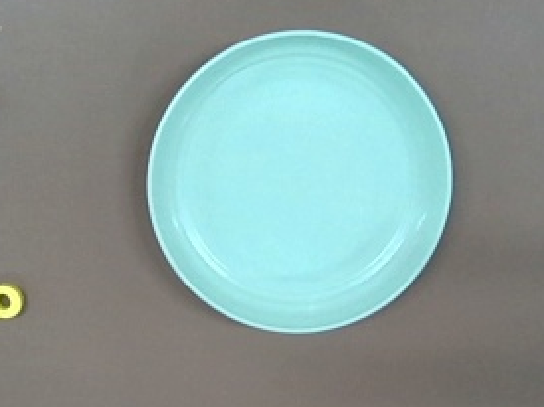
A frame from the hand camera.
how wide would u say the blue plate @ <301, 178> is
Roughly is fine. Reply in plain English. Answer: Just about 8 in.
